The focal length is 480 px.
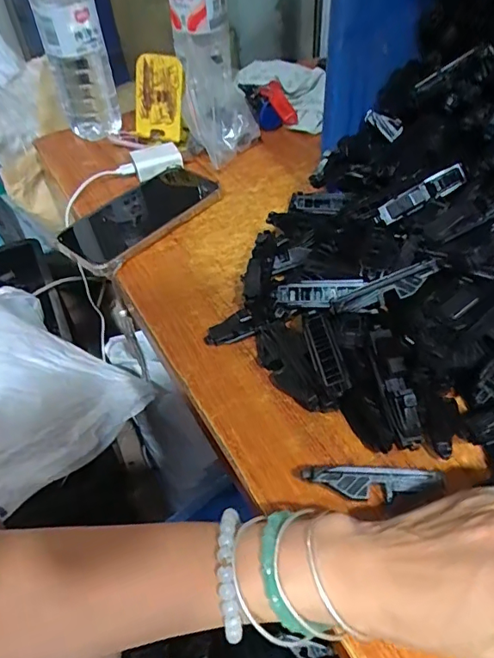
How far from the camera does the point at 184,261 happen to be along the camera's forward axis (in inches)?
17.71

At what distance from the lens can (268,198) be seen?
516 mm

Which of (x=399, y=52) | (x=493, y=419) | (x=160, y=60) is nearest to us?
(x=493, y=419)

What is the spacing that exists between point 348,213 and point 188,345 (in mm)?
171

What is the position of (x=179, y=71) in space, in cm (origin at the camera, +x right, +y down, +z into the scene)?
(-7.6, -28.9, 54.1)

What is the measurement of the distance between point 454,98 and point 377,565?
377mm

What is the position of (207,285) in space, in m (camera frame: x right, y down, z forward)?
(-0.035, -0.038, 0.427)

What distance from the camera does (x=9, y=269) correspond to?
38.34 inches

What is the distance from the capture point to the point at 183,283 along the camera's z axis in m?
0.431

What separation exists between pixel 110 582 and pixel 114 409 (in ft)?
1.498

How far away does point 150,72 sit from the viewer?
543mm

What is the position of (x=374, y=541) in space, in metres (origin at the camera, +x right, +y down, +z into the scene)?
(0.061, 0.102, 0.231)

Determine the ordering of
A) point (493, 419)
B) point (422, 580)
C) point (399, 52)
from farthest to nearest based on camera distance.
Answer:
point (399, 52)
point (493, 419)
point (422, 580)

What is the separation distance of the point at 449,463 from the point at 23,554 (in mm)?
246

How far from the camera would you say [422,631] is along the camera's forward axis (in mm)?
205

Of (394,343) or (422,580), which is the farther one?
(394,343)

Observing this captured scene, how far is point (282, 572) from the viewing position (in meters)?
0.225

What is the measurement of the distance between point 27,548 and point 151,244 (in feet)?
0.972

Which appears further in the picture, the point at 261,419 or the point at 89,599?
the point at 261,419

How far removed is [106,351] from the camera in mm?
756

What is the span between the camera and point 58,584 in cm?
22.1

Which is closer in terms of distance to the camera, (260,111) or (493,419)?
(493,419)

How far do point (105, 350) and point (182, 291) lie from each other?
376 mm
